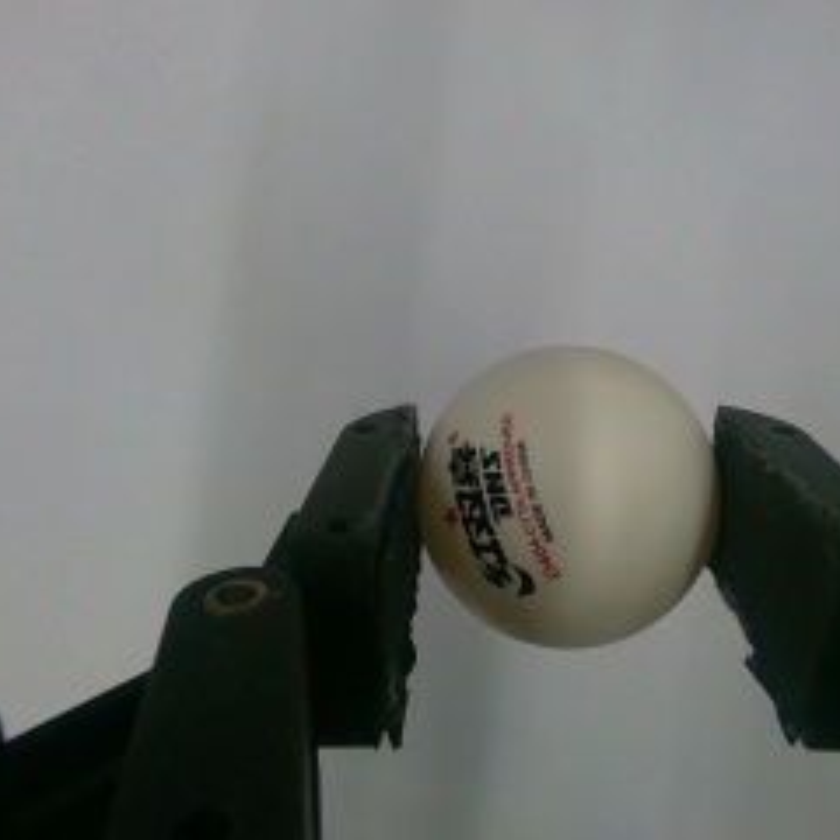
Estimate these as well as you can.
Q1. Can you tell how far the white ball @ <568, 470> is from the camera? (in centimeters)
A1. 8

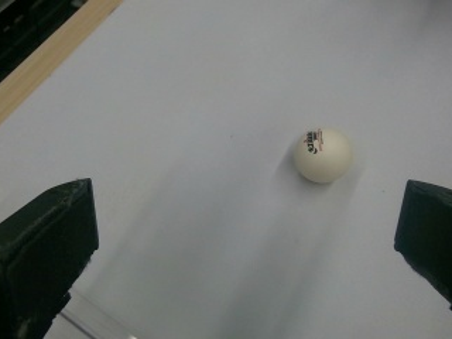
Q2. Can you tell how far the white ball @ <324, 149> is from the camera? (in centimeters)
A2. 21

